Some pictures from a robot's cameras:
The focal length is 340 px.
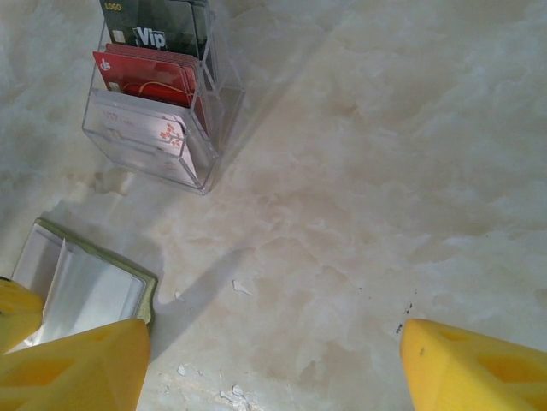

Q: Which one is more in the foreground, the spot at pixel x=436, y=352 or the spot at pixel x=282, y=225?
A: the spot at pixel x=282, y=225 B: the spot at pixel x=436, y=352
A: B
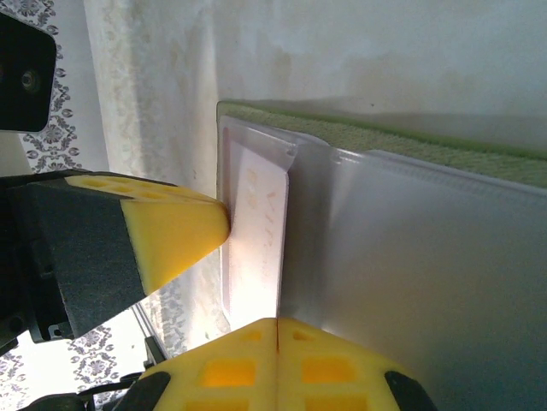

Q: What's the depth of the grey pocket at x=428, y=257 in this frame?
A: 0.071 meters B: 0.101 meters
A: A
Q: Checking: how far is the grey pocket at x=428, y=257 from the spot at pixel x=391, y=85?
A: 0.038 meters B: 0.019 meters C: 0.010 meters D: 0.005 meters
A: A
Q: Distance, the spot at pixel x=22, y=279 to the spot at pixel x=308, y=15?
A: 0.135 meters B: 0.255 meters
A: A
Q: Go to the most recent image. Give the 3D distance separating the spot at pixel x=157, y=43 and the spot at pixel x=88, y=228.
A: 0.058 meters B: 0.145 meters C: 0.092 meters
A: B
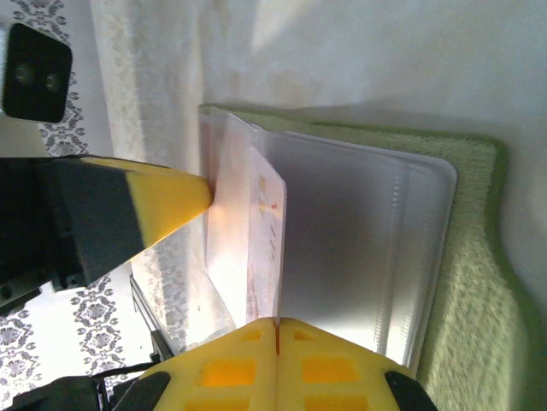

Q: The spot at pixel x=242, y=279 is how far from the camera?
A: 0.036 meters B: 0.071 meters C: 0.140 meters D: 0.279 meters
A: C
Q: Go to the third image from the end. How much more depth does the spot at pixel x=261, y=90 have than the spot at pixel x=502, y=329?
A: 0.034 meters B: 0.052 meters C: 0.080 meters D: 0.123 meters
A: C
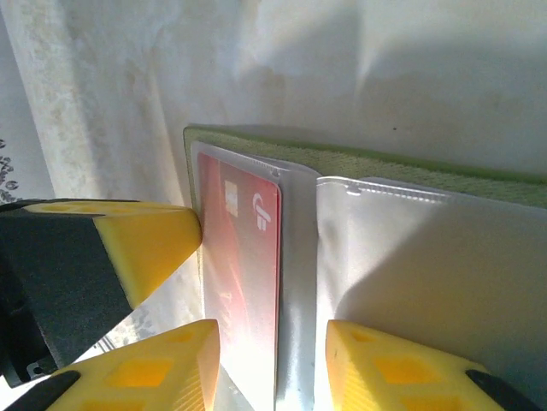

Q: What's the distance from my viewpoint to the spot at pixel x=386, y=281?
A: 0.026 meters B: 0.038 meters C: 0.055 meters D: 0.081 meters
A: D
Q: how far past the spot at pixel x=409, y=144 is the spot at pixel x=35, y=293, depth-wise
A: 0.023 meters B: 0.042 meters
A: B
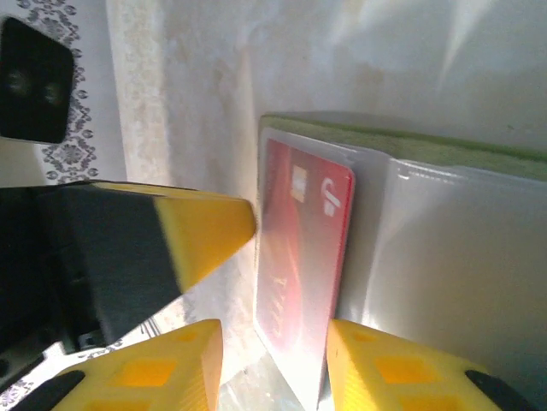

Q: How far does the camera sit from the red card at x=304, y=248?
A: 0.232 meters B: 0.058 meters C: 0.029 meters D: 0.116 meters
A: D
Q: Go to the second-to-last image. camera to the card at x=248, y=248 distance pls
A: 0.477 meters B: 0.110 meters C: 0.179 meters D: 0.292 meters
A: B
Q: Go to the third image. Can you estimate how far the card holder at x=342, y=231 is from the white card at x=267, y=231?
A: 0.024 meters
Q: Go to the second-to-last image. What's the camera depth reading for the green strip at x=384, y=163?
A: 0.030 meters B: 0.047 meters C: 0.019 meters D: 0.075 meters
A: D
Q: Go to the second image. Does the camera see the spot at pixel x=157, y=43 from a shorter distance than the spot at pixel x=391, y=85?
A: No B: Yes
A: A
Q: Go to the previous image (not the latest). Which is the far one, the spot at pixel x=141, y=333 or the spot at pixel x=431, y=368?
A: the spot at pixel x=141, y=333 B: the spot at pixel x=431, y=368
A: A
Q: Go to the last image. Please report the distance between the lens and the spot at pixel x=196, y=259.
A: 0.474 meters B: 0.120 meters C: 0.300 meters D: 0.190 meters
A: B
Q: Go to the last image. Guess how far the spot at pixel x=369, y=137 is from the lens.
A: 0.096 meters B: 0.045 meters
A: A
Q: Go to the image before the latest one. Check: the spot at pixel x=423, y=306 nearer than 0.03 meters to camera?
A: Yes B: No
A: B
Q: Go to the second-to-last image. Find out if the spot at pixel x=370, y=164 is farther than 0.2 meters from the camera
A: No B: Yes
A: A
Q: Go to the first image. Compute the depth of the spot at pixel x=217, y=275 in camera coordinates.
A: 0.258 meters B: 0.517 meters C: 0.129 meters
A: A
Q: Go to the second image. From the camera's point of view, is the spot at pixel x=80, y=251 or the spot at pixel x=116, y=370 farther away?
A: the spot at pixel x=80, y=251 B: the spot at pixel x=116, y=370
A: B
